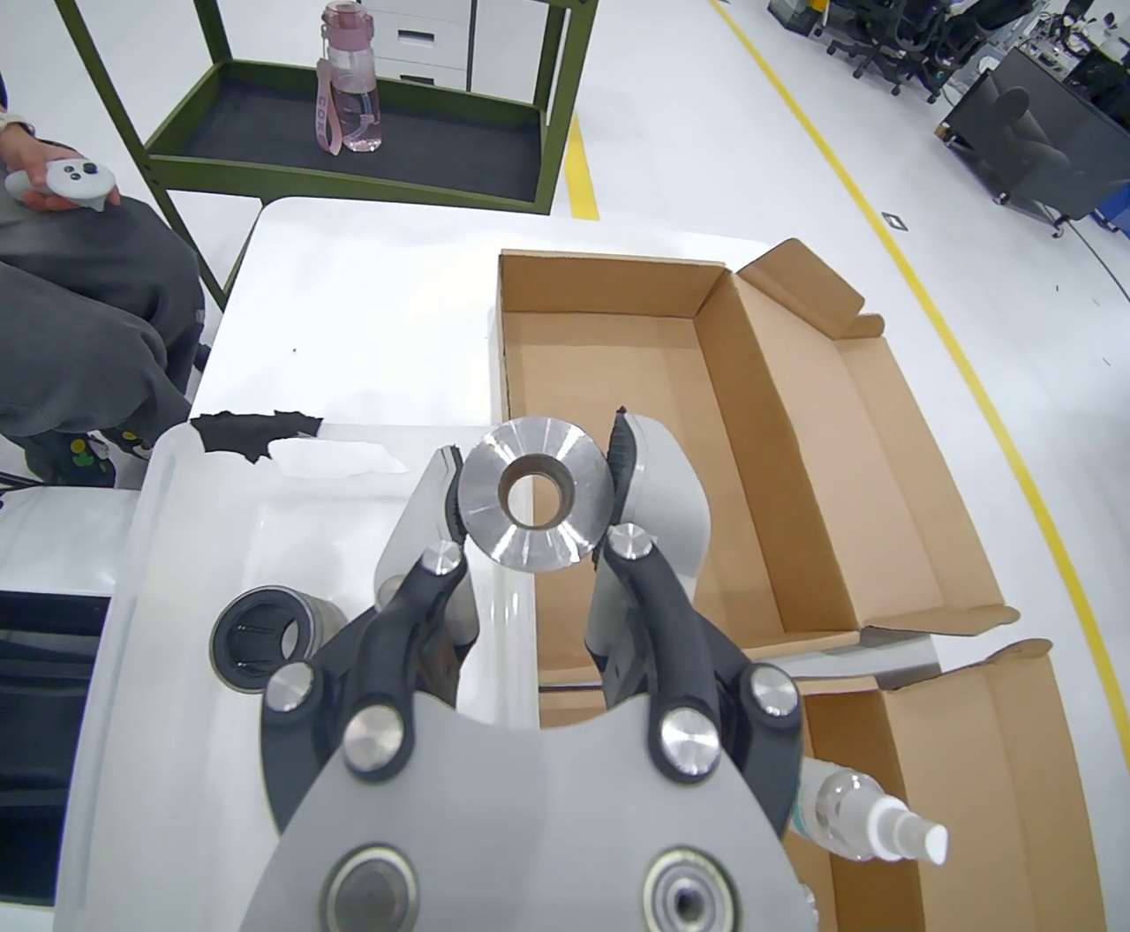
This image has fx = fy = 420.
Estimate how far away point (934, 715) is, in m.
0.258
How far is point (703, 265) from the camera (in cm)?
37.4
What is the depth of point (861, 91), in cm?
247.2
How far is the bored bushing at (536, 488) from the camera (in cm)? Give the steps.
Actual size: about 4.1 cm
Opposite edges: (536, 417), (536, 573)
Size in the image = 573 - 417 = 156 px
Depth = focal length * actual size / size in the image = 420 * 4.1 / 156 = 11.0 cm
